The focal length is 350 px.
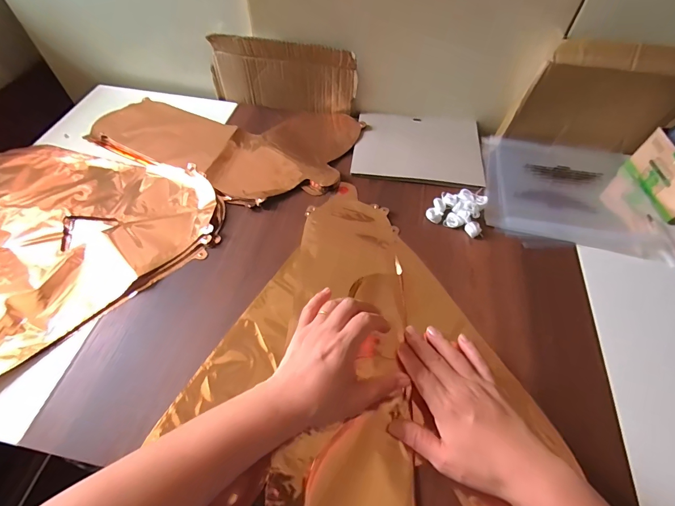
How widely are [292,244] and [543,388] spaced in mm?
332

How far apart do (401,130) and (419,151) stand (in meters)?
0.057

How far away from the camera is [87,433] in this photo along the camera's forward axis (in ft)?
1.085

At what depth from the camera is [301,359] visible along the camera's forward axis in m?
0.315

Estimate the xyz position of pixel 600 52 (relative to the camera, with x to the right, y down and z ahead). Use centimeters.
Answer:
(34.8, -26.5, 45.8)

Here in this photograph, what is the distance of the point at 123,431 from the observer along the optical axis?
331 millimetres

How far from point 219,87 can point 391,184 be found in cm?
38.6

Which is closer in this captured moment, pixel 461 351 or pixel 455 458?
pixel 455 458

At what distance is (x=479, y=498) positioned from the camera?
30.8cm

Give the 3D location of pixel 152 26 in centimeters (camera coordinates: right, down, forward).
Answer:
(-42.1, -51.5, 78.9)

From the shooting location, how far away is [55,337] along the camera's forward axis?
0.386 m

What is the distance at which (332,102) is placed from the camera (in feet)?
2.028

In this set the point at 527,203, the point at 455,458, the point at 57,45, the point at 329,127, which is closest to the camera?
the point at 455,458

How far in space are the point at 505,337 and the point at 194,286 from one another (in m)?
0.370

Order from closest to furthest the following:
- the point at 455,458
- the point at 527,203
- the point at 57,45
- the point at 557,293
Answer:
the point at 455,458, the point at 557,293, the point at 527,203, the point at 57,45

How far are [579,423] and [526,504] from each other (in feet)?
0.443

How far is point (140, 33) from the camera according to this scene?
2.632 ft

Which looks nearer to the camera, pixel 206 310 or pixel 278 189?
pixel 206 310

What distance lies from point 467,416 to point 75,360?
39.8 centimetres

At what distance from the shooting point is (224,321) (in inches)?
15.59

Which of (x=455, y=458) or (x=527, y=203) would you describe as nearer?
(x=455, y=458)

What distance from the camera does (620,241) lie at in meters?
0.464

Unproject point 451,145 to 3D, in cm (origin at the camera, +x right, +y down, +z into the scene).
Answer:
(19.0, -18.0, 58.0)
